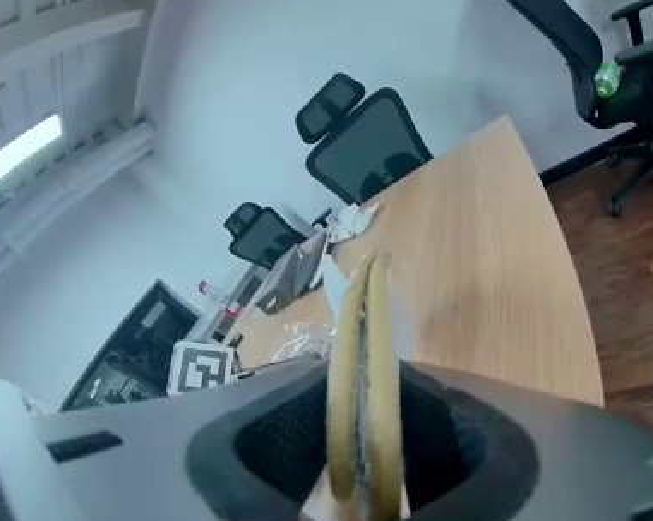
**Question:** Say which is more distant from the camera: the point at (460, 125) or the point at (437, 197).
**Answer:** the point at (460, 125)

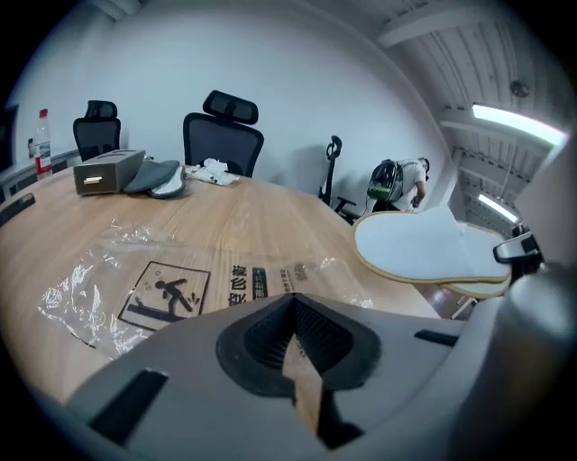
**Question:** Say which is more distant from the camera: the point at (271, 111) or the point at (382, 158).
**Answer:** the point at (382, 158)

